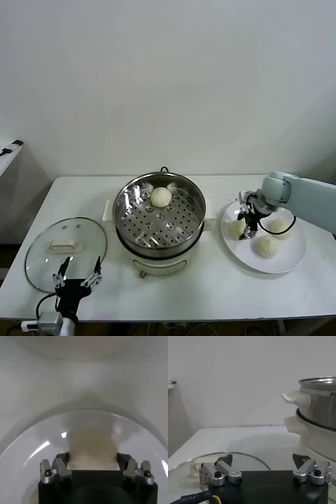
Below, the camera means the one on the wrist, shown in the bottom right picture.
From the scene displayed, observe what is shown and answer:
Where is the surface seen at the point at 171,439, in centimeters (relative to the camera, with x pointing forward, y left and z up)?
(75.3, 40.0, -9.7)

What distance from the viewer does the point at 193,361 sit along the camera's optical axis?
0.63m

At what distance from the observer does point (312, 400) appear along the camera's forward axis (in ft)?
0.86

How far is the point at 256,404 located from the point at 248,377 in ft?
0.39

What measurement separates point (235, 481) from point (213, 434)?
0.49 m

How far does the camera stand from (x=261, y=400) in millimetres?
657

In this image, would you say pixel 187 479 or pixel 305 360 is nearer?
pixel 187 479

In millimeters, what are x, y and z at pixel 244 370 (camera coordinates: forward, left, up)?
(624, 33, 203)

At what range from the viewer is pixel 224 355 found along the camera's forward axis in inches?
24.13

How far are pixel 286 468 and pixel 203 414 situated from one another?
1.523 ft

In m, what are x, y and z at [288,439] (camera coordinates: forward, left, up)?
(0.544, -0.132, -0.072)

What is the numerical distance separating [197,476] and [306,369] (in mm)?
548

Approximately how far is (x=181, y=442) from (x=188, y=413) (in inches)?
6.21

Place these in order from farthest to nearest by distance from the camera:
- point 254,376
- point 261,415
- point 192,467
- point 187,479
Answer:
point 261,415, point 254,376, point 187,479, point 192,467

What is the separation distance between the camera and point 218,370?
2.074 ft

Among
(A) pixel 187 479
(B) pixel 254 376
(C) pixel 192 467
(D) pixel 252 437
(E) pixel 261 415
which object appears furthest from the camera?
(E) pixel 261 415

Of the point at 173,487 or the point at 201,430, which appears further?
the point at 201,430

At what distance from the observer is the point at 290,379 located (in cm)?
62.0

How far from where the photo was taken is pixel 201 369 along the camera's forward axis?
0.64 metres

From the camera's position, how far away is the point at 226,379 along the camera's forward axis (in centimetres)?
64.1

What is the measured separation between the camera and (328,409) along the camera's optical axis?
23.7 cm

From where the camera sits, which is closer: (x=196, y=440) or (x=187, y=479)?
(x=187, y=479)

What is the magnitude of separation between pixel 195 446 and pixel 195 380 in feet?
0.96
